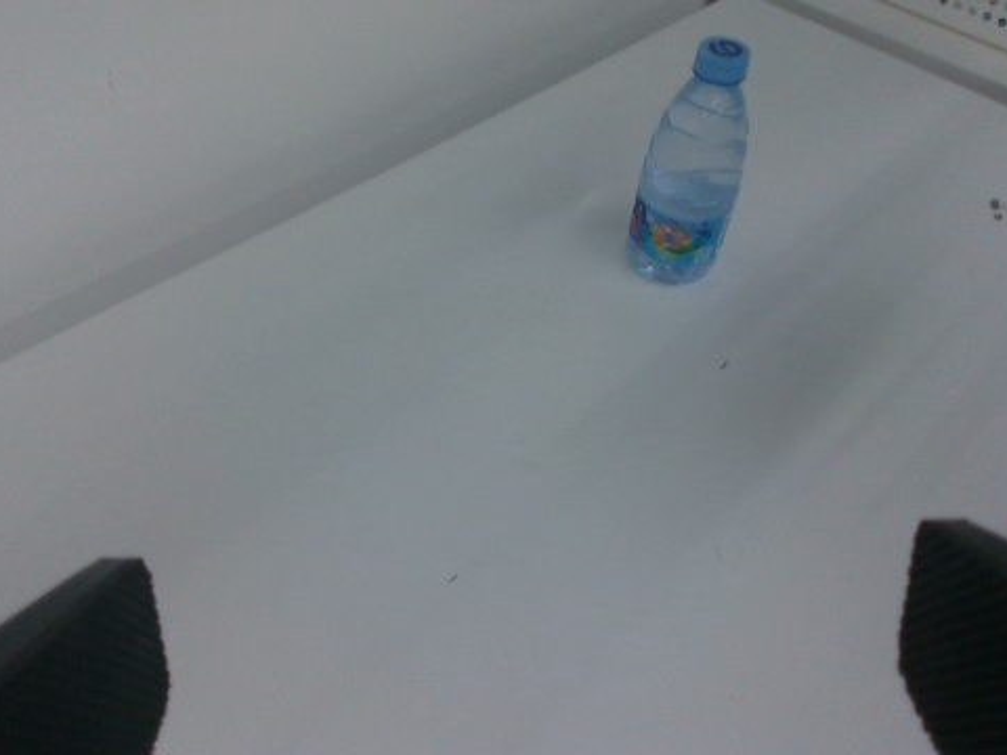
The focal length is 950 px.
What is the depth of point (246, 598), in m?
0.498
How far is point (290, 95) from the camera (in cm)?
71.1
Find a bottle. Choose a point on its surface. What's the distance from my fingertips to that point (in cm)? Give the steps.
Where the fingertips would meet: at (523, 624), depth ≈ 11.9 cm
Bottle: at (684, 164), depth ≈ 59.1 cm
Ahead = object depth - fingertip depth = 59.1 - 11.9 = 47.2 cm
Right of the fingertips ≈ 11.6 cm
Down from the fingertips ≈ -16.3 cm
Total distance = √(ahead² + right² + down²) = √(47.2² + 11.6² + (-16.3)²) = 51.3 cm
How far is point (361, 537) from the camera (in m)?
0.522
